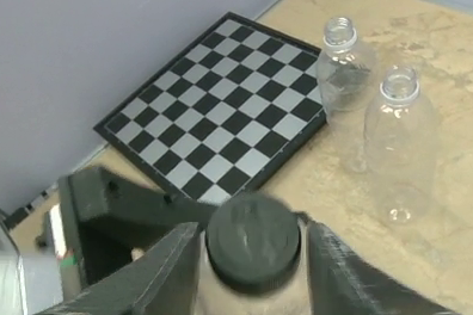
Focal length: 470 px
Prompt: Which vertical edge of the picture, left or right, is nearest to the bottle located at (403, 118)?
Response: Right.

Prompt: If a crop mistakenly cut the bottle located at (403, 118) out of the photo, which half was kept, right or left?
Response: Left.

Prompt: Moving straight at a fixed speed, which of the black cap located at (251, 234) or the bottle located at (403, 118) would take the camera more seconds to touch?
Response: The bottle.

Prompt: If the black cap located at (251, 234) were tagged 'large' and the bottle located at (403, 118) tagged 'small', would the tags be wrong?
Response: Yes.

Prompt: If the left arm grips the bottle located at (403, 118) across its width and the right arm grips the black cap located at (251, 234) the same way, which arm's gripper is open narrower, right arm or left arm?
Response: Right arm.

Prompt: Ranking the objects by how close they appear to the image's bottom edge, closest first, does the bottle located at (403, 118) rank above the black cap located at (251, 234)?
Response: No.

